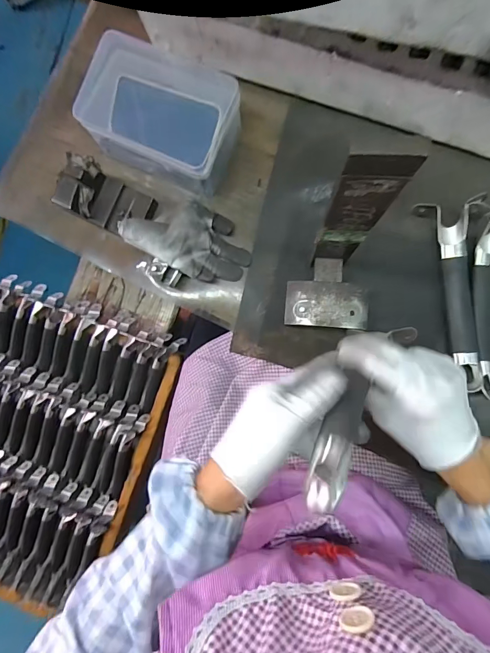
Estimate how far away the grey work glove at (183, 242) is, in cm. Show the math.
Opposite edges: (123, 218), (237, 281)
Actual size ≈ 15.9 cm
Size in pixels = √((237 - 123)² + (281 - 218)²) = 130 px
Focal length ≈ 370 px
Depth = focal length · actual size / size in pixels = 370 · 15.9 / 130 = 45.3 cm
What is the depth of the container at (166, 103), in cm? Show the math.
Opposite edges: (82, 82), (234, 145)
Actual size ≈ 20.5 cm
Size in pixels = √((234 - 82)² + (145 - 82)²) = 165 px
Depth = focal length · actual size / size in pixels = 370 · 20.5 / 165 = 46.0 cm
